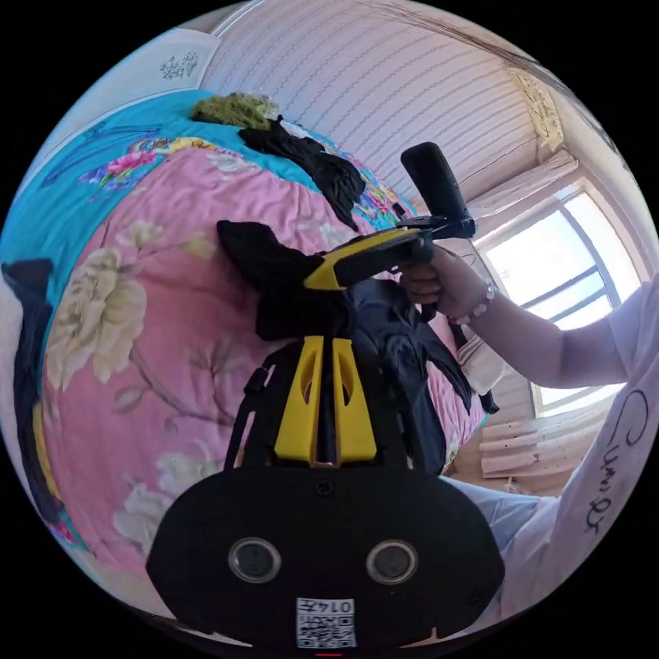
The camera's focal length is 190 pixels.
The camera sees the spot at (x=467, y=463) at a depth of 184 centimetres.
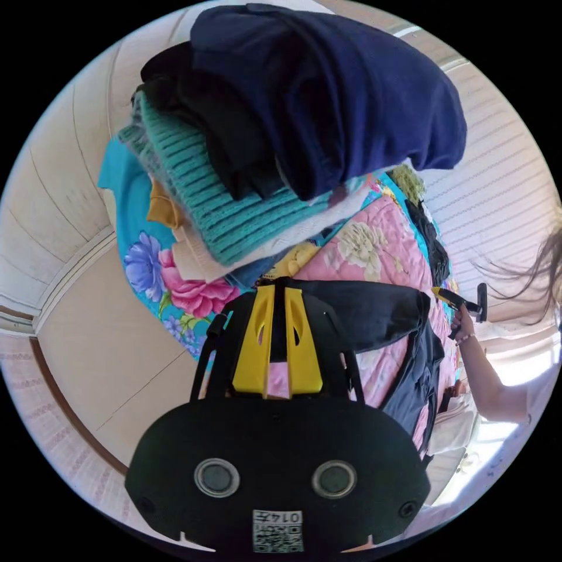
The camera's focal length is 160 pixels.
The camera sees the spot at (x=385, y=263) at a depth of 55 centimetres.
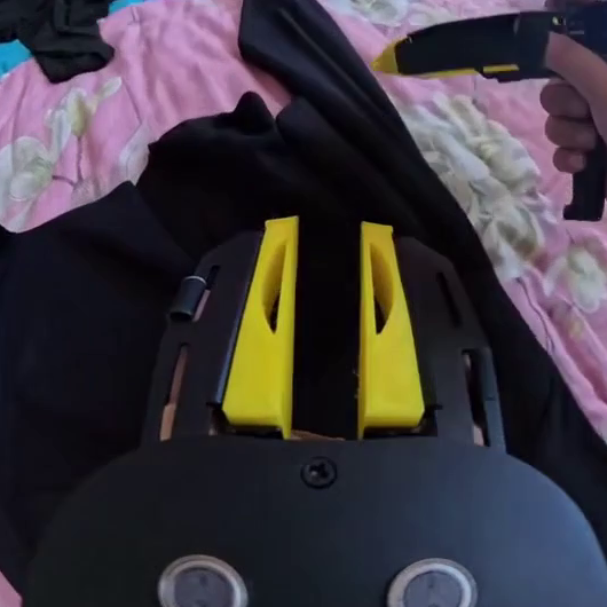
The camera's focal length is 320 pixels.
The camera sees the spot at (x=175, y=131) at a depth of 24 centimetres.
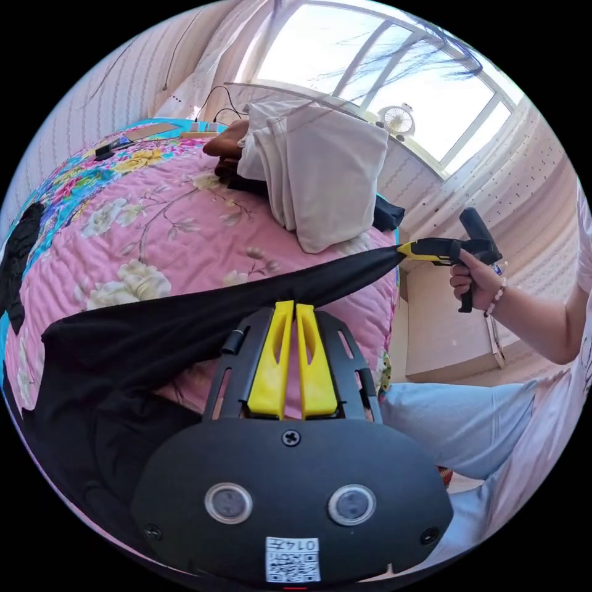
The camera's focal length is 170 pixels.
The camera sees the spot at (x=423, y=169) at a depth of 116 centimetres.
